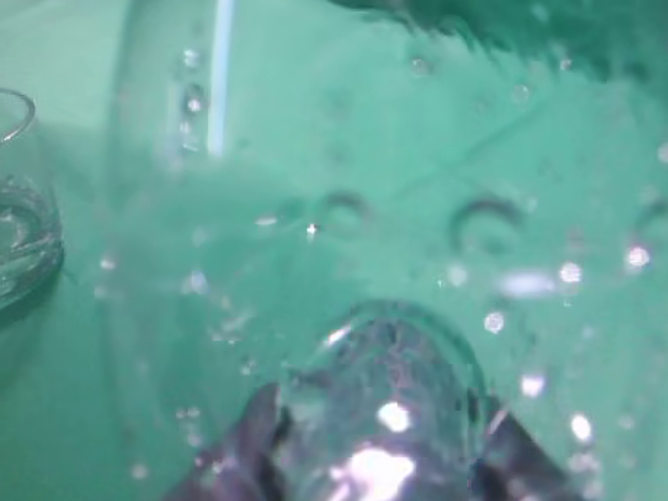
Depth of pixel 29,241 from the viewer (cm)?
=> About 34.1 cm.
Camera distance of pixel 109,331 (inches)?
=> About 12.3 in.
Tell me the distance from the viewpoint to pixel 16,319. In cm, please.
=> About 32.1 cm.
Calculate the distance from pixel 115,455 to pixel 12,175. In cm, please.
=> About 18.4 cm.
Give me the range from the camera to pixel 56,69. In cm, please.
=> About 55.8 cm.
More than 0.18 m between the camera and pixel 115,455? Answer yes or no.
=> Yes.
